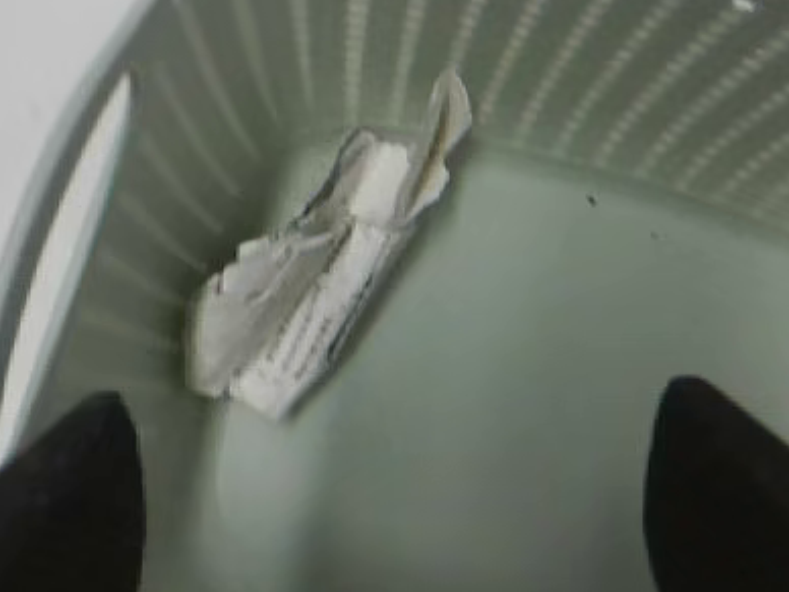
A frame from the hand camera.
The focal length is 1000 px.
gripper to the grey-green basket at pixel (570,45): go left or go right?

It's right for the grey-green basket at pixel (570,45).

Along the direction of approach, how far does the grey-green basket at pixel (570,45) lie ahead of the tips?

3.4 in.

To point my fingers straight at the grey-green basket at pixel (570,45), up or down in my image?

That's a move up.

